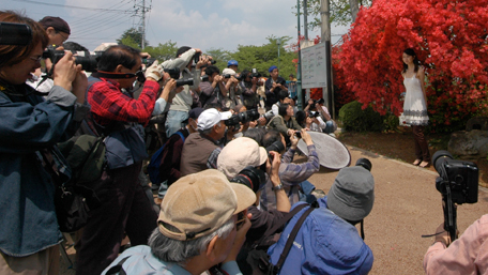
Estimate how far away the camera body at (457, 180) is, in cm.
174.0
